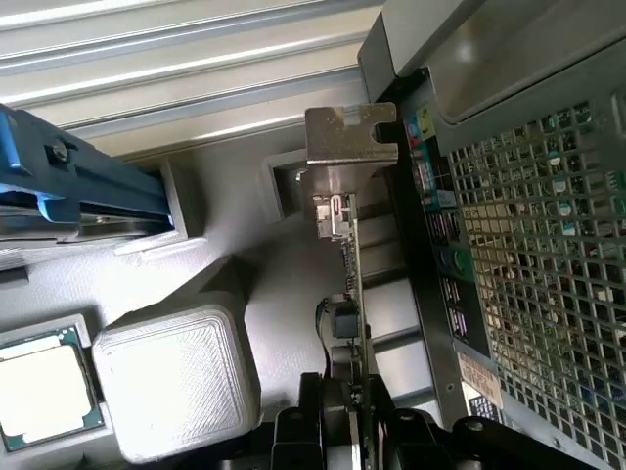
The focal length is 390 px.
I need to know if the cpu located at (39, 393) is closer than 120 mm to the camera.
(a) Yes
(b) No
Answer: b
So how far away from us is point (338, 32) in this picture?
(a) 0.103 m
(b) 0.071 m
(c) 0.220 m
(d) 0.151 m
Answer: c
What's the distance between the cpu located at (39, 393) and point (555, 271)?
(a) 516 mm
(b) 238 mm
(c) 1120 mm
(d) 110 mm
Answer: b
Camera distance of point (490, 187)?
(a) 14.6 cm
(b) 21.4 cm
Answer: a
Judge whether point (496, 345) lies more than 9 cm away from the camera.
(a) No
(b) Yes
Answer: b
